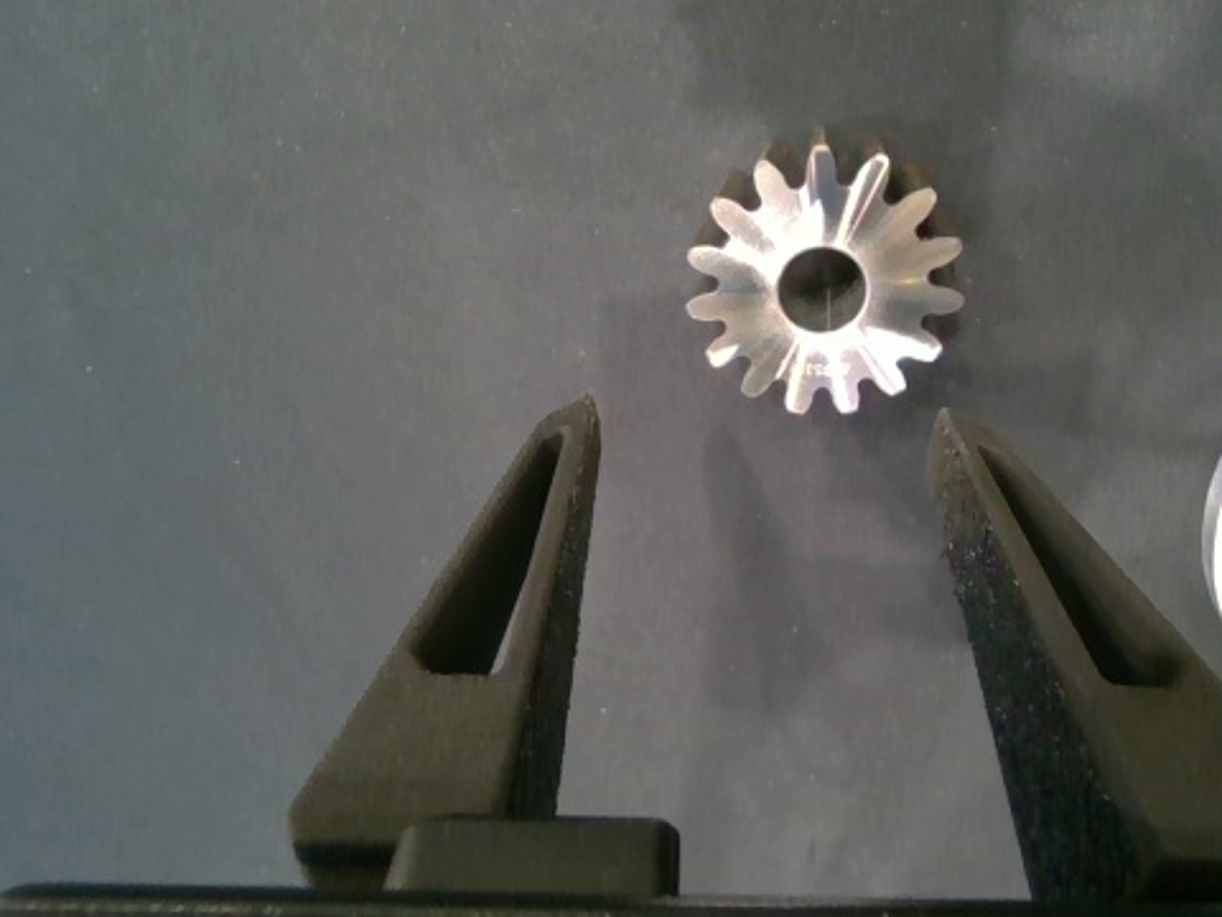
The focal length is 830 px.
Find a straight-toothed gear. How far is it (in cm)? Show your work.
Location: (823, 301)
Edges: (778, 169), (866, 378)
Size in pixels = √((866 - 778)² + (378 - 169)²) = 227 px
Real size ≈ 4.1 cm
Depth = focal length × real size / size in pixels = 830 × 4.1 / 227 = 15.0 cm
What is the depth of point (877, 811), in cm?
25.3
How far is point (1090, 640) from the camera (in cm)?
8.7
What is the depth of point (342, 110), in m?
0.175
